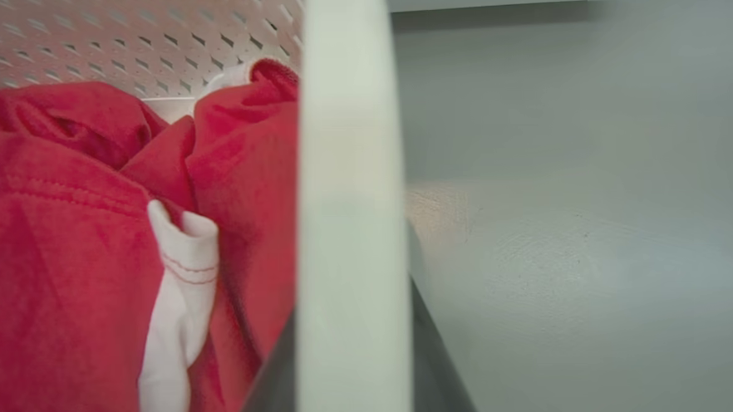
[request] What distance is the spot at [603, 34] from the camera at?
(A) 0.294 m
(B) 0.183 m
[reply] (B)
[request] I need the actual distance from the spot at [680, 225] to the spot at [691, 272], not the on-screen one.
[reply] 0.019 m.
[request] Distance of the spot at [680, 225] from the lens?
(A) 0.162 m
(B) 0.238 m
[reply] (A)
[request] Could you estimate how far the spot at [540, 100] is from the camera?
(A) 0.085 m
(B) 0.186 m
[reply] (B)
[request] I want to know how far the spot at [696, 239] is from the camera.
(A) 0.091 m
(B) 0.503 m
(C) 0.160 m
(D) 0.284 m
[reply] (C)
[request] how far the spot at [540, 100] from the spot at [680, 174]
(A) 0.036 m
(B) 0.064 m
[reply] (B)
